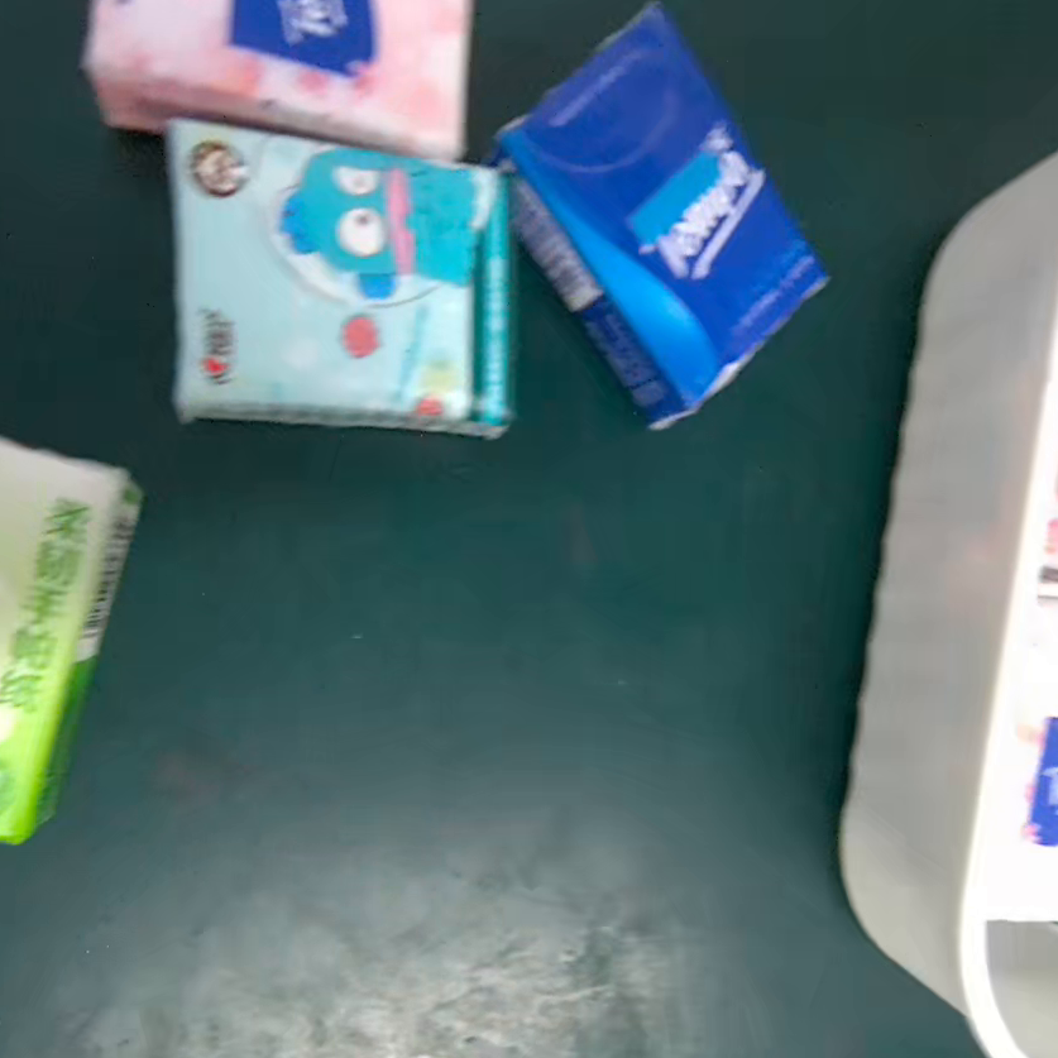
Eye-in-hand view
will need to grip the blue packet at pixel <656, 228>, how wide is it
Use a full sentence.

The span of the blue packet at pixel <656, 228> from edge to edge is 5.6 cm.

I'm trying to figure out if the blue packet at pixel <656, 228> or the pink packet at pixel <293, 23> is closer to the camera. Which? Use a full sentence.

Between the blue packet at pixel <656, 228> and the pink packet at pixel <293, 23>, the lens is nearest to the pink packet.

